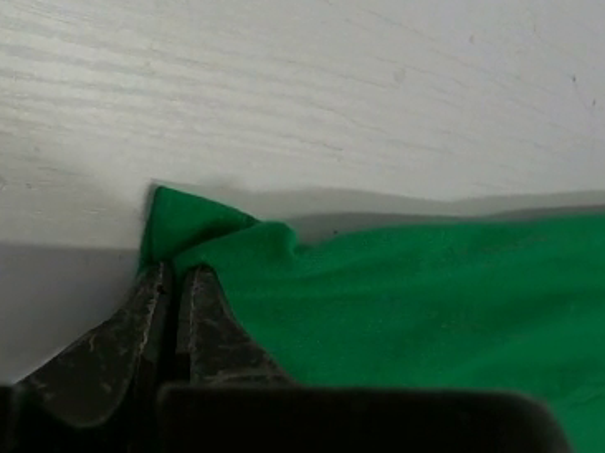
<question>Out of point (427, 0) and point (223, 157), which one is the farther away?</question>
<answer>point (427, 0)</answer>
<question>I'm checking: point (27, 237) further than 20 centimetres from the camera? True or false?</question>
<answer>false</answer>
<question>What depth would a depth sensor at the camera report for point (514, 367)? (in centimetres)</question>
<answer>roughly 25.1 centimetres</answer>
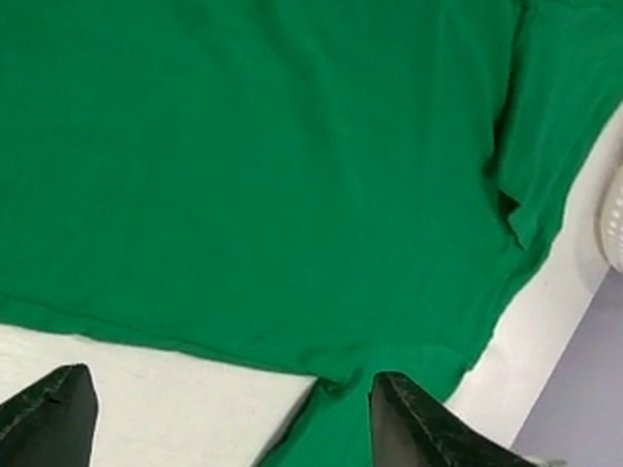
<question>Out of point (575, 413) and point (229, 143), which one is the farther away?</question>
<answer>point (575, 413)</answer>
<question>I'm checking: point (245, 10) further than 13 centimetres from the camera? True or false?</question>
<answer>true</answer>
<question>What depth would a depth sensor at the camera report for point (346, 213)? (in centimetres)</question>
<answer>roughly 37.0 centimetres</answer>
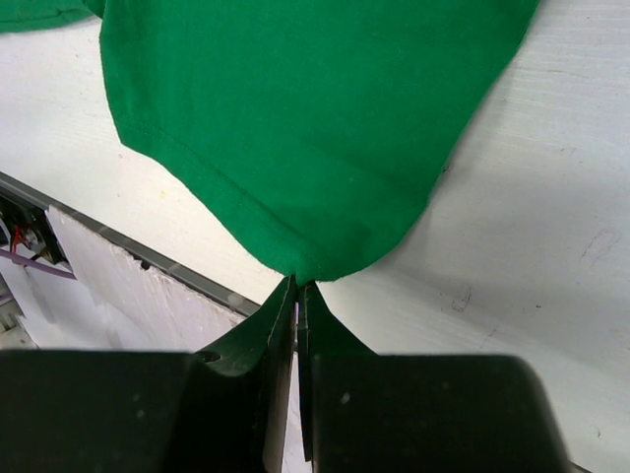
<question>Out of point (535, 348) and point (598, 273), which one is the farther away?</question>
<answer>point (535, 348)</answer>
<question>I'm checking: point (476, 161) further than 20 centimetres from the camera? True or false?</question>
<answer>false</answer>
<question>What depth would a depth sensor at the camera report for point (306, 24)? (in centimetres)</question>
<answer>roughly 12.5 centimetres</answer>
